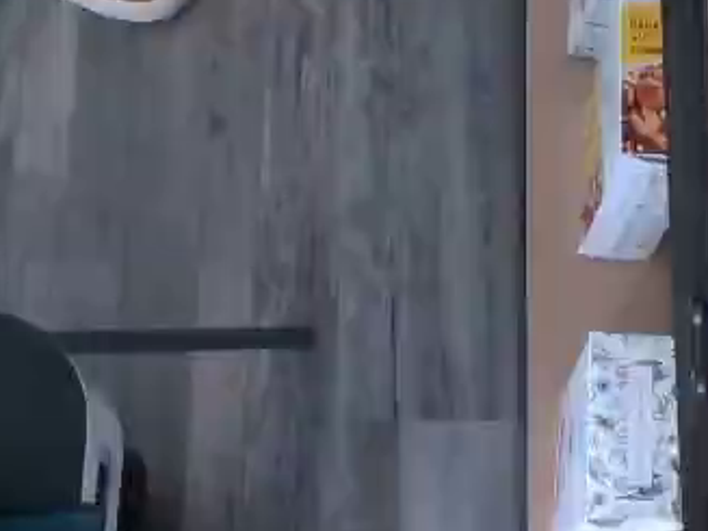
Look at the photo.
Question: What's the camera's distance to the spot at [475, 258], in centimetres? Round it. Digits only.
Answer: 115

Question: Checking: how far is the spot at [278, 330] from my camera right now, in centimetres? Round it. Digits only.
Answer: 113

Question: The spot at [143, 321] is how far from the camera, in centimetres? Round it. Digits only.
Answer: 114

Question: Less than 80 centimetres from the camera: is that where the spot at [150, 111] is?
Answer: no

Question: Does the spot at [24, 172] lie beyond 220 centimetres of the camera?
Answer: no

